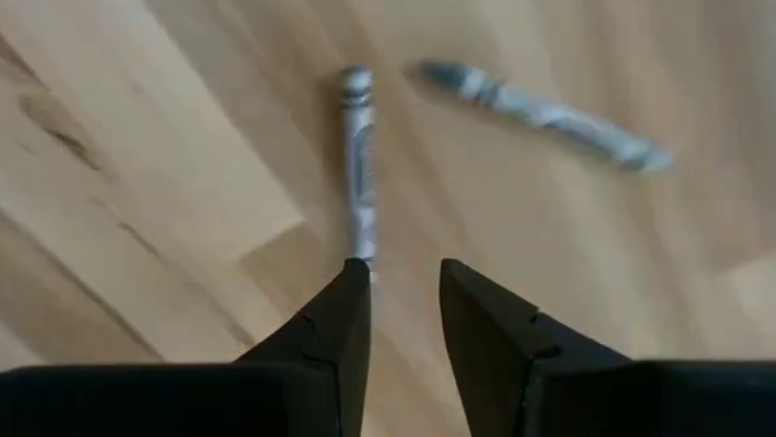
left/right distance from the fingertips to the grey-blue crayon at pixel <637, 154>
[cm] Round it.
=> right by 9 cm
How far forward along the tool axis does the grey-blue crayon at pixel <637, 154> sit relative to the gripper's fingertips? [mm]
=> approximately 54 mm
